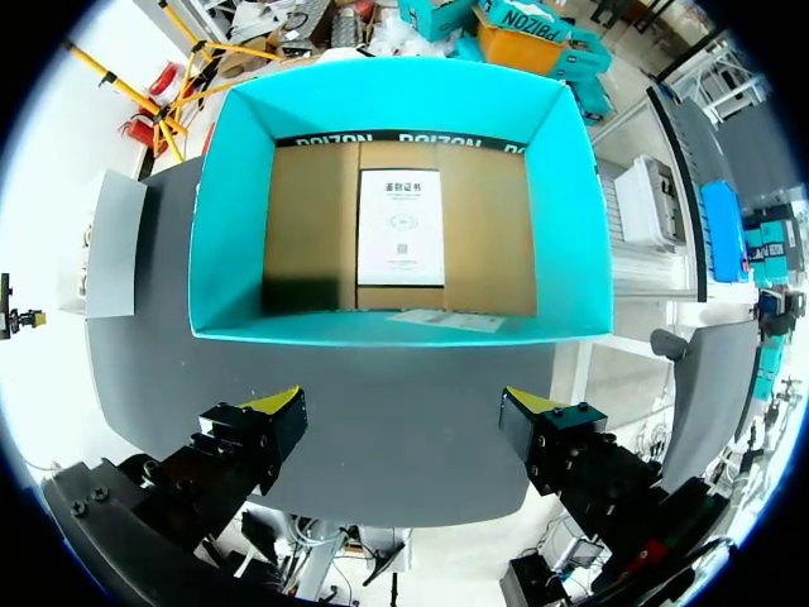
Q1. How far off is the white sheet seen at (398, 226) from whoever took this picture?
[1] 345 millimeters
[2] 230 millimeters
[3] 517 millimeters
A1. 1

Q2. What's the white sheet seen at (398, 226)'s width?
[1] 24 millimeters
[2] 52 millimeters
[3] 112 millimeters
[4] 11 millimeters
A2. 3

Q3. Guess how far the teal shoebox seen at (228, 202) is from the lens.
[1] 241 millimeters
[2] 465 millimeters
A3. 1

